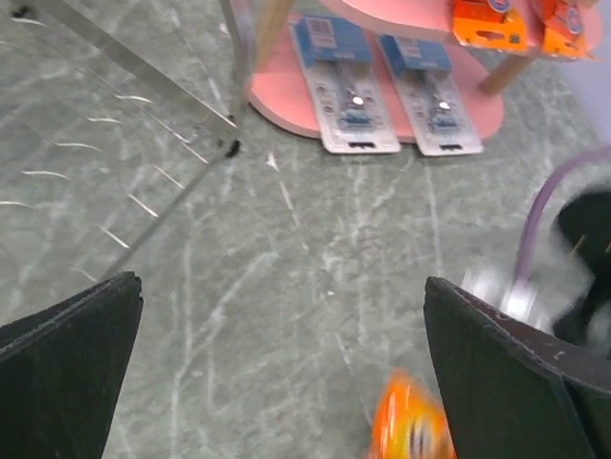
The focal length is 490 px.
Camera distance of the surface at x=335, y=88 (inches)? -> Close to 23.5 in.
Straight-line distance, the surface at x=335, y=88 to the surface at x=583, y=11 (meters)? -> Around 0.298 m, point to point.
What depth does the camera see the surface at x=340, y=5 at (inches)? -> The surface at x=340, y=5 sits about 16.4 in away.
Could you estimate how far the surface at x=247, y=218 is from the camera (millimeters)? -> It's roughly 515 mm from the lens.
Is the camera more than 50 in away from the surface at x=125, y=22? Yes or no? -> No.
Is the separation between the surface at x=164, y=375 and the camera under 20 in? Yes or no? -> Yes.
